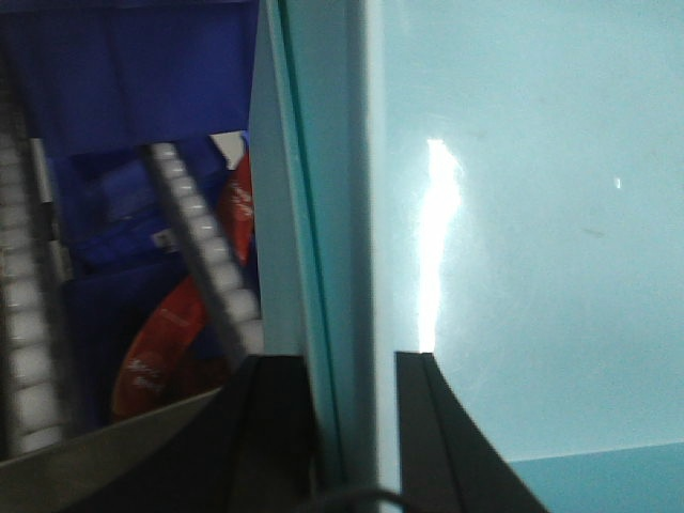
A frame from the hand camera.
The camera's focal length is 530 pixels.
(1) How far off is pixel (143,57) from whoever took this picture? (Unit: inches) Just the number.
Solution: 21.5
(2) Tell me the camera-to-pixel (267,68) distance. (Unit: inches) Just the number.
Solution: 5.7
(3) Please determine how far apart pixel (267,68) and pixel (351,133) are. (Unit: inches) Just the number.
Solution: 2.4
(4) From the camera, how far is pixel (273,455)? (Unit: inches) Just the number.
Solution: 3.3
